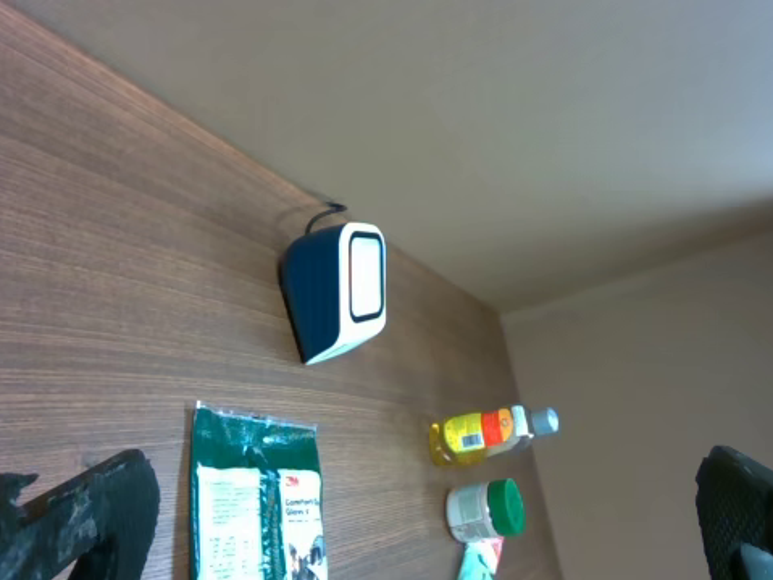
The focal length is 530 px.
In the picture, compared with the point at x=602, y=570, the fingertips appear higher.
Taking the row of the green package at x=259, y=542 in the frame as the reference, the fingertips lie above it.
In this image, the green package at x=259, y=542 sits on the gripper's left.
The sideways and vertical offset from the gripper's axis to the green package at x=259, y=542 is 11.9 cm left and 24.2 cm down.
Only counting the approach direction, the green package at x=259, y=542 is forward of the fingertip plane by 17.7 cm.
